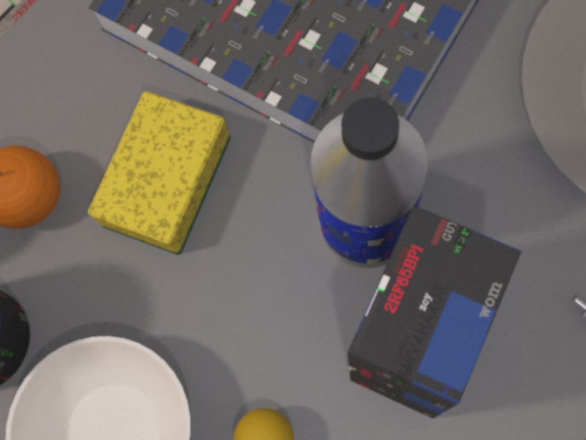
How far does the camera sit from pixel 391,147, in inches?

Approximately 17.6in

how far is pixel 538,379 from pixel 391,147 in real life
In inches, please.

Approximately 9.2in

From the camera, how far is the sponge near 160,172, in inches?

Approximately 23.9in

Of pixel 500,146 and the box near 431,313, is the latter farther from the camera?

No

